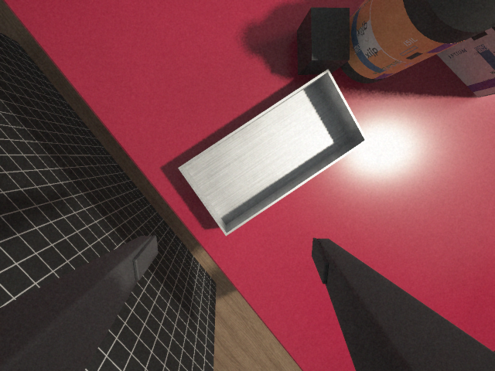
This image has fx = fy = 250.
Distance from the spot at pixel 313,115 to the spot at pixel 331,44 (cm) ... 6.4 cm
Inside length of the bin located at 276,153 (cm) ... 15.5 cm
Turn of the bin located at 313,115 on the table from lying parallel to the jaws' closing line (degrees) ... 34 deg
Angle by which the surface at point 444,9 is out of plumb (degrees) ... 35 deg
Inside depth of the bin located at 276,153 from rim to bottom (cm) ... 2.7 cm
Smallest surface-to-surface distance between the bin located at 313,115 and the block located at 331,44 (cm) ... 0.4 cm
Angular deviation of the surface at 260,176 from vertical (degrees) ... 90 deg
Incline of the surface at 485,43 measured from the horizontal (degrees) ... 90 deg
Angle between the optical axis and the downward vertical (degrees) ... 9 deg
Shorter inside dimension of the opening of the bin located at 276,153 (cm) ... 7.1 cm
